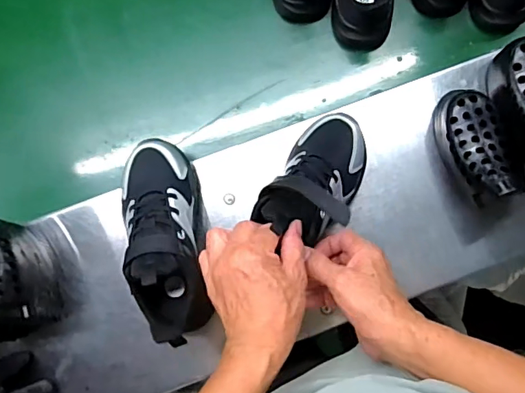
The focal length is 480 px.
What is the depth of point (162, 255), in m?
0.461
